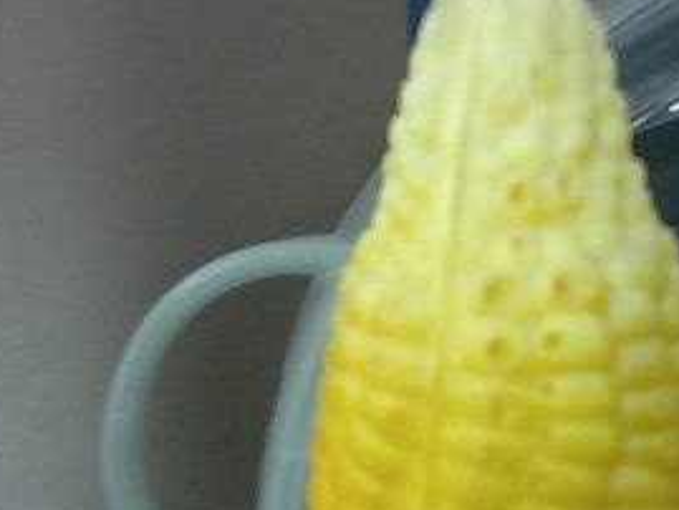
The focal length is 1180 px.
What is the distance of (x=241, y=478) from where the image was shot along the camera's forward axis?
0.347m

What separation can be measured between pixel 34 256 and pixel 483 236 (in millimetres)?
247

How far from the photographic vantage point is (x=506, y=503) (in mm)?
109

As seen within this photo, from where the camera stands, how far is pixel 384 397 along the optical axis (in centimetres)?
11.5

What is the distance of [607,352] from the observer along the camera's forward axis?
0.356 ft

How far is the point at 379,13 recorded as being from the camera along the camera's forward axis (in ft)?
1.087

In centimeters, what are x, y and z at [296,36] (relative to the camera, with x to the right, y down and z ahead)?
(-1.2, -6.0, 33.2)

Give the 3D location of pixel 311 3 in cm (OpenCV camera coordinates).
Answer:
(-0.7, -6.9, 33.1)

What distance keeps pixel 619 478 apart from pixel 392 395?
0.023 metres

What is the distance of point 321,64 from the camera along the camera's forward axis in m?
0.333

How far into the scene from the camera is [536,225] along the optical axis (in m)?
0.110

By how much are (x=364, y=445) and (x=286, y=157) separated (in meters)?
0.225

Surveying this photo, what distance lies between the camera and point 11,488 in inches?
13.59

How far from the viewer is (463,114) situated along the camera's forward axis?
0.373 ft

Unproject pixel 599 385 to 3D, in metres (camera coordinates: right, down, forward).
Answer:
(0.024, 0.012, 0.108)

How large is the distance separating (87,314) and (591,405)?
25.0 cm

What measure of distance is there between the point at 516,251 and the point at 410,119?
0.72 inches
